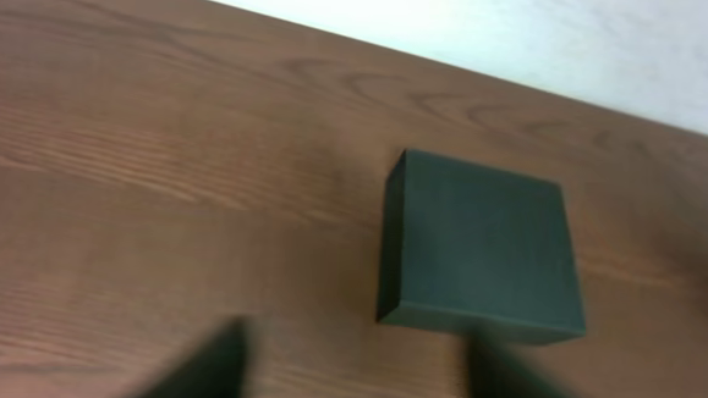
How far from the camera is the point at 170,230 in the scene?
42.8 cm

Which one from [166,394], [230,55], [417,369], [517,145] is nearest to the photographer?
[166,394]

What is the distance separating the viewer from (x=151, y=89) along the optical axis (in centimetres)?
51.0

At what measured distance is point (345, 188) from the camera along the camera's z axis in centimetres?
50.8

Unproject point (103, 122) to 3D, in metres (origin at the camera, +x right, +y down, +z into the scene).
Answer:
(-0.300, -0.092, 0.471)

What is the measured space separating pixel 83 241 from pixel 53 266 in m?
0.034

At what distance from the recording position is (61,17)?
20.94 inches

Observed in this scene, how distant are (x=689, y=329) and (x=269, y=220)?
57.5 cm

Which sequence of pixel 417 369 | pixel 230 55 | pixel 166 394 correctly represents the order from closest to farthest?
pixel 166 394 → pixel 417 369 → pixel 230 55

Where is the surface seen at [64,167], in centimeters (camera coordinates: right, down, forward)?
(-31.8, -3.4, 43.2)

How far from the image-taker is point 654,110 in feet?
2.444

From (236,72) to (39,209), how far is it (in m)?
0.291

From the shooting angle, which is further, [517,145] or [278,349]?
[517,145]

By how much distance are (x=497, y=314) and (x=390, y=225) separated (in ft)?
0.478

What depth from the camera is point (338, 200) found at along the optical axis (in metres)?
0.497

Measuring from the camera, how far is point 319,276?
0.444m

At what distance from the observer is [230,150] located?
49.3 cm

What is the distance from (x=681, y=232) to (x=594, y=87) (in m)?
0.284

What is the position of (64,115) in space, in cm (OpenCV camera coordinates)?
(-34.2, -9.9, 46.3)

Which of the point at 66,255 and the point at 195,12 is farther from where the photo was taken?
the point at 195,12

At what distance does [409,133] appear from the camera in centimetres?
58.1

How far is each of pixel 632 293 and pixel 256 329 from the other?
50.0 centimetres

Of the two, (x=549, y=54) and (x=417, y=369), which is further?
(x=549, y=54)
